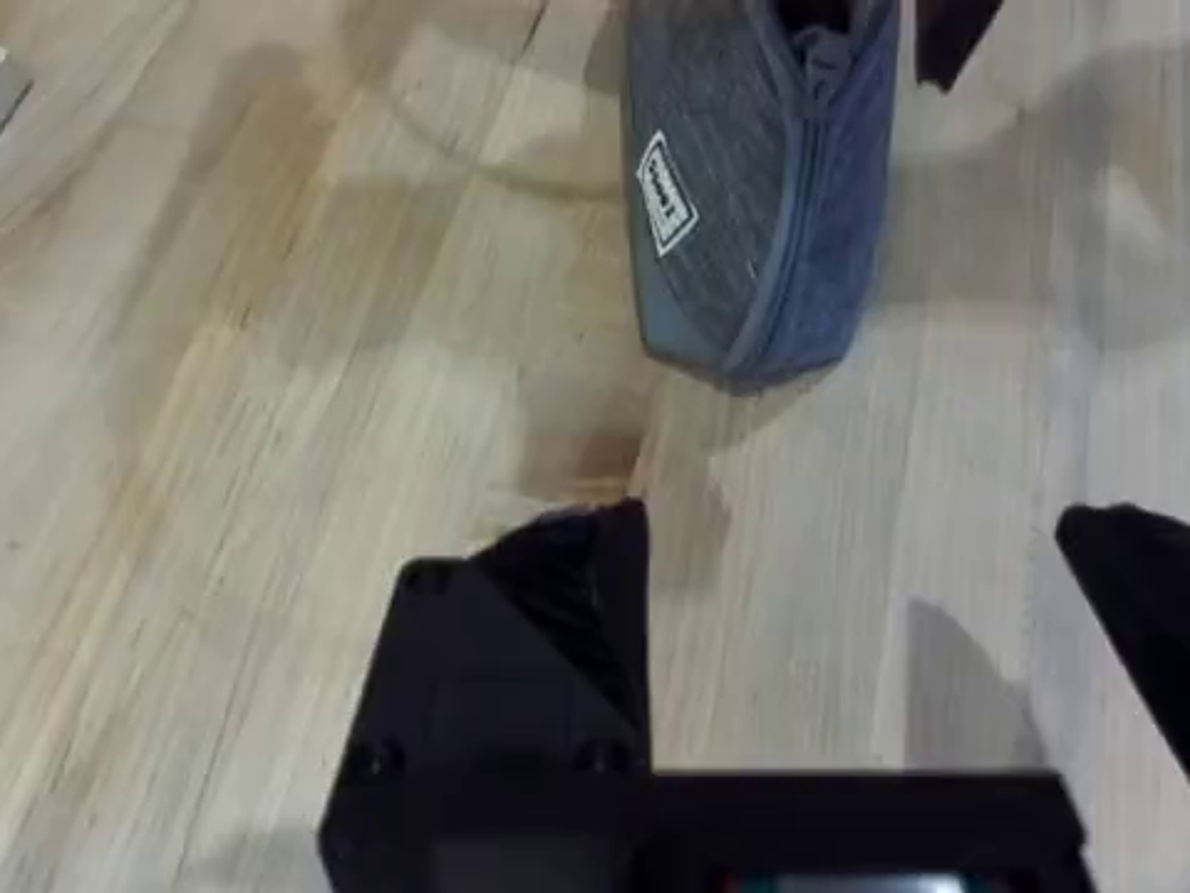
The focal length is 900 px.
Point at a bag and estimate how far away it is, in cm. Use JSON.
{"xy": [762, 75], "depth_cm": 26.0}
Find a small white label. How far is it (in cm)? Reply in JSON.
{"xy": [673, 214], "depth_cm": 29.6}
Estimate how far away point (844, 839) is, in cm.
8.9
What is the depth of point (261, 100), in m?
0.35
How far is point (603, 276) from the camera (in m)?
0.34
